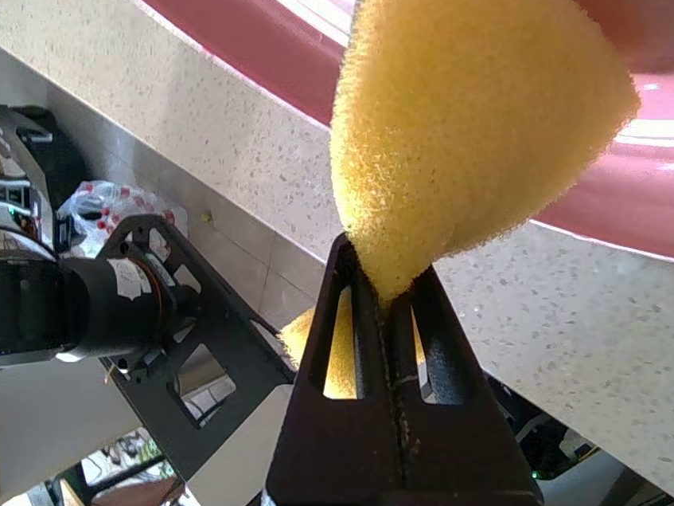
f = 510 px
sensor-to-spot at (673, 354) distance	22.0 centimeters
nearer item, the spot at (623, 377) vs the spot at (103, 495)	The spot at (623, 377)
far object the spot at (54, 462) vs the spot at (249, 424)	The spot at (54, 462)
